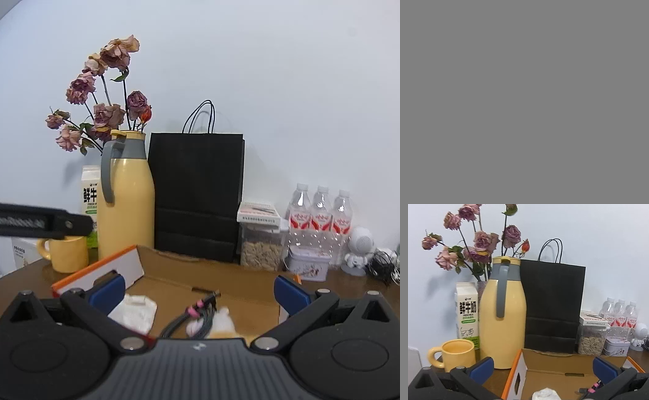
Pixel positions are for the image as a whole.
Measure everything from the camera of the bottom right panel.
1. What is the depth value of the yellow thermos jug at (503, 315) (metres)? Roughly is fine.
0.38
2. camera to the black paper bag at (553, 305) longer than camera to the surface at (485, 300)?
Yes
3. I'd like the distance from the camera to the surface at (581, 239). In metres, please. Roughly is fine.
0.61
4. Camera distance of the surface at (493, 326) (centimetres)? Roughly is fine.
40
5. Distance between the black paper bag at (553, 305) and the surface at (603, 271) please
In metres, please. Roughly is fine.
0.30
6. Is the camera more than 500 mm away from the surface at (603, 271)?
Yes
